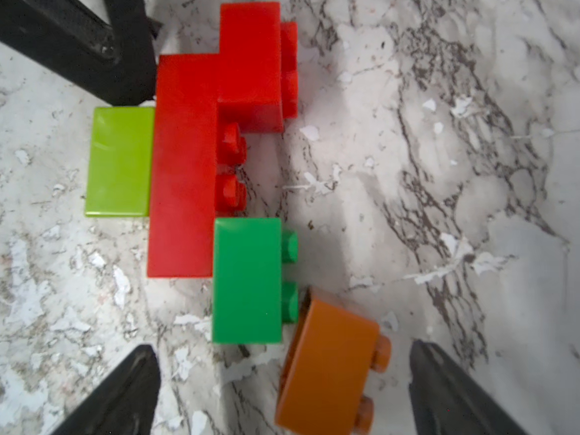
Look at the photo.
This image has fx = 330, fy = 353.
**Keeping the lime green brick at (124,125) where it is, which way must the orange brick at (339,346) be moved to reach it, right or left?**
Left

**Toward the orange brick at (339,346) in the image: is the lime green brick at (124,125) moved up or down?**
Down

